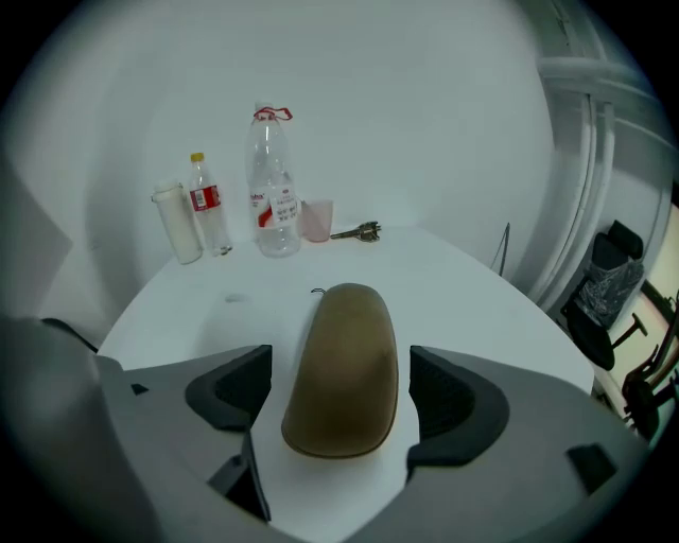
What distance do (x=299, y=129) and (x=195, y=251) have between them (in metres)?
0.396

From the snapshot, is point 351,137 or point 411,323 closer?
point 411,323

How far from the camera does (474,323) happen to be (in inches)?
7.53

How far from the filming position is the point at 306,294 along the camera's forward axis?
0.249 meters

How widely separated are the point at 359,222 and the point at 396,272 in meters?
0.227

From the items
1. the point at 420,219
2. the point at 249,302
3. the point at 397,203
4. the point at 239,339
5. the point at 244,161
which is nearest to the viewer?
the point at 239,339

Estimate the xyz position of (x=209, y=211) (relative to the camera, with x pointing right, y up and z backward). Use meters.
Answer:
(-0.288, 0.126, -0.286)

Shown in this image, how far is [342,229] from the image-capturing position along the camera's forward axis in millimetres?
448

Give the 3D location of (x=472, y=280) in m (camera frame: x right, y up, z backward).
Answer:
(0.272, -0.025, -0.273)

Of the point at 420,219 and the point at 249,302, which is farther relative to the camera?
the point at 420,219

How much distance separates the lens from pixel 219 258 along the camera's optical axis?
0.339 m

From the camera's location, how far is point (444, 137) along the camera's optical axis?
1.231ft

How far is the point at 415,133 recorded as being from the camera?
1.173 ft

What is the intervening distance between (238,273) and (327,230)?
8.87 inches

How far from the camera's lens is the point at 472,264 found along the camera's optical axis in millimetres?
321

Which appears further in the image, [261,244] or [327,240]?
[327,240]

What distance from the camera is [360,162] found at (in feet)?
1.238

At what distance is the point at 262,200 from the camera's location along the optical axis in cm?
26.3

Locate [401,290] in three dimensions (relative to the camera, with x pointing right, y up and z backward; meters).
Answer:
(0.103, -0.036, -0.258)

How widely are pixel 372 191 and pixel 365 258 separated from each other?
0.724 ft

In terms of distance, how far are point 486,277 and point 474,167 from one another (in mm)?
493

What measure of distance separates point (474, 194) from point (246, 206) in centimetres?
83.3

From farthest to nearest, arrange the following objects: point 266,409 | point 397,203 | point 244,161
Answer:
point 397,203
point 244,161
point 266,409
